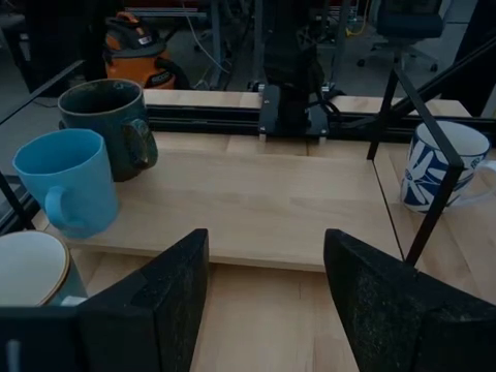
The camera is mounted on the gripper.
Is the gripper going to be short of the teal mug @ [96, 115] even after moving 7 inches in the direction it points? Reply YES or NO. YES
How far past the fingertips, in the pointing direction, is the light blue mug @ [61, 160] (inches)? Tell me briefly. Close to 10.4 inches.
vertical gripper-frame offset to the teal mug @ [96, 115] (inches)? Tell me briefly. 0.3 inches up.
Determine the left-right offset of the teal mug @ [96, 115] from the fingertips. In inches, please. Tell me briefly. Something like 6.7 inches left.
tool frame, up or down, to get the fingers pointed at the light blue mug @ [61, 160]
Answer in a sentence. You'd move down.
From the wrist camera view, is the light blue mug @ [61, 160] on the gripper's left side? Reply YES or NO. YES
